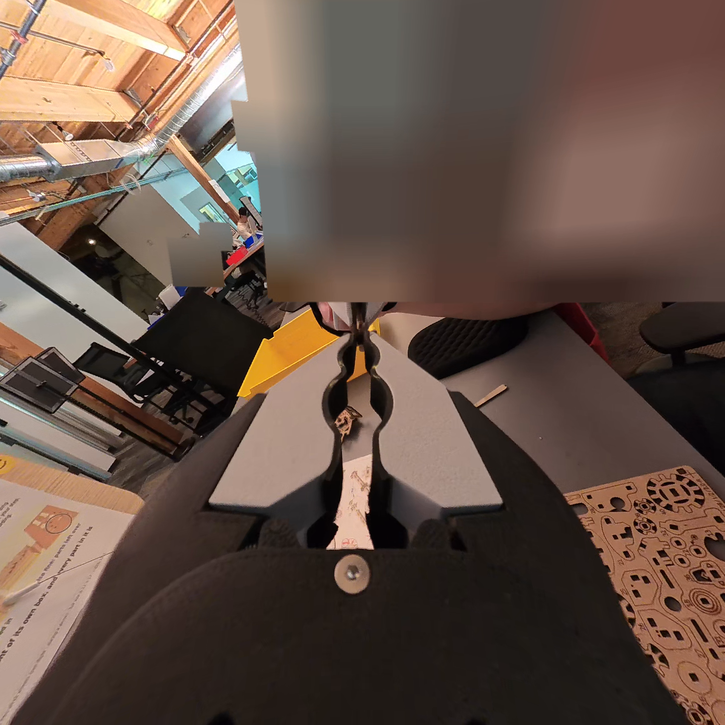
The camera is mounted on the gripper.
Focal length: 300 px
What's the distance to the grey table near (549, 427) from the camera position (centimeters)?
~32.2 cm

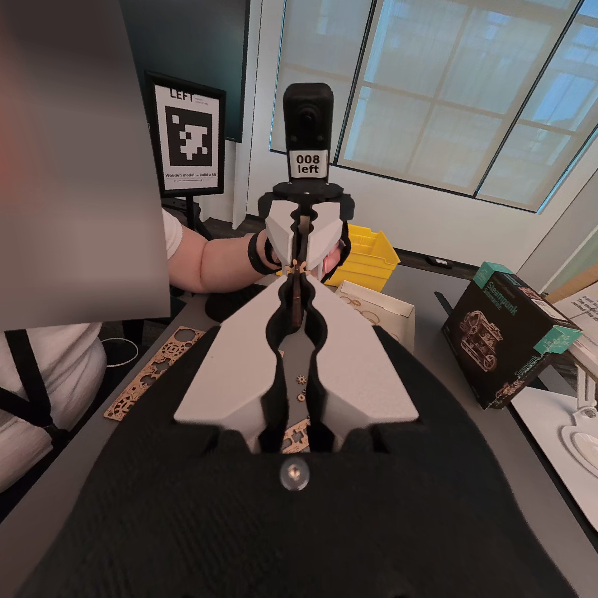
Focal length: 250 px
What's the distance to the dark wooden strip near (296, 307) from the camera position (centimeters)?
~13.7 cm

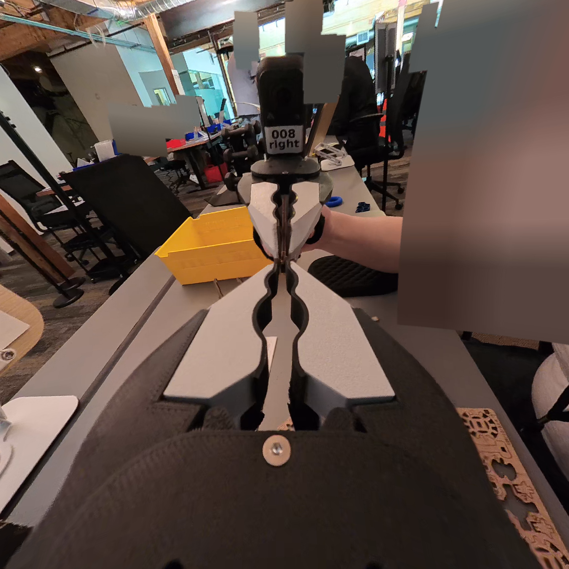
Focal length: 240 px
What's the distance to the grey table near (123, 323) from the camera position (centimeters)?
~53.7 cm

